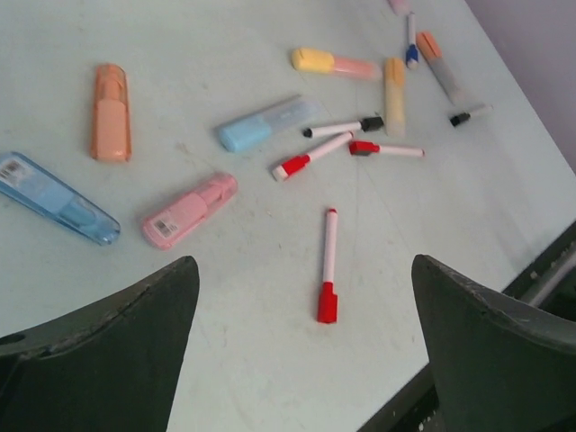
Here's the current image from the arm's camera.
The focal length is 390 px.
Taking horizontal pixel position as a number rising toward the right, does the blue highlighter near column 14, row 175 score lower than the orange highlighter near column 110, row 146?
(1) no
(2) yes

2

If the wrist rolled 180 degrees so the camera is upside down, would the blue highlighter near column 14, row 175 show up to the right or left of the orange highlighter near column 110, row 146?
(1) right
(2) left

1

